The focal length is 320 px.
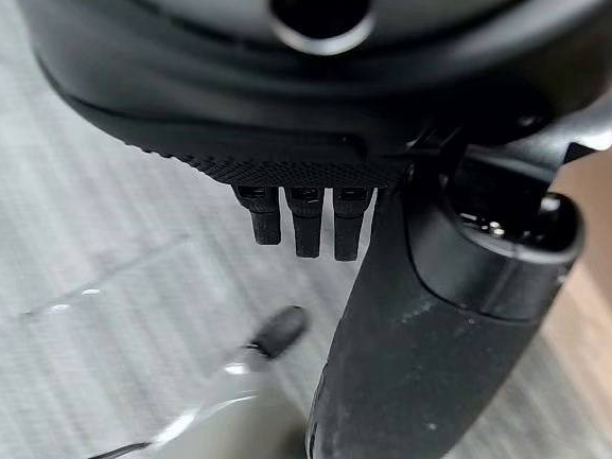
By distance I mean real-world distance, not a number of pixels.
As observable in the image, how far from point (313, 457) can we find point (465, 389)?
0.061m

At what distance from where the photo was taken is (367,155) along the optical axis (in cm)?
6.0

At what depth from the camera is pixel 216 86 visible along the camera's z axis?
0.051 metres

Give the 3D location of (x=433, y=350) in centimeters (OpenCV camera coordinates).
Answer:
(2.4, 2.3, 5.9)

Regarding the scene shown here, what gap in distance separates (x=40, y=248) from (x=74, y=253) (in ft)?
0.197

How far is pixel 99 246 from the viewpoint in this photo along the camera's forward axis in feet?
2.026

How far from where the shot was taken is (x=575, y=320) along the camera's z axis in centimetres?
53.2

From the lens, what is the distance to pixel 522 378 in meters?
0.567

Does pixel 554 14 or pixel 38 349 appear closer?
pixel 554 14

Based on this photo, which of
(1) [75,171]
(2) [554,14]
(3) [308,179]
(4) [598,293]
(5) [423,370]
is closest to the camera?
(2) [554,14]

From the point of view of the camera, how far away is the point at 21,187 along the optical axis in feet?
2.087

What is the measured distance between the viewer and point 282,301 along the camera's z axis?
598mm

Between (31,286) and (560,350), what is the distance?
3.233ft

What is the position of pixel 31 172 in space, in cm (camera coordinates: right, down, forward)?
(-50.4, -10.4, 64.1)

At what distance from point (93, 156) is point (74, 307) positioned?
0.279 metres

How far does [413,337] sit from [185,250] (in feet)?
1.990

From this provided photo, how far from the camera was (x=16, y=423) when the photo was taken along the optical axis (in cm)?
56.3

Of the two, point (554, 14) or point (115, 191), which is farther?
point (115, 191)

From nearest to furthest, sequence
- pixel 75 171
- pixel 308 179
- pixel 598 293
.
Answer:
pixel 308 179 → pixel 598 293 → pixel 75 171

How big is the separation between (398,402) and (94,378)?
26.51 inches

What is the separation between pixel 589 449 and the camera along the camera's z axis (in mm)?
543

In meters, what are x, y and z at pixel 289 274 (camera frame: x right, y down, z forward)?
(-0.031, 0.084, 0.607)

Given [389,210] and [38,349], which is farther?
[38,349]
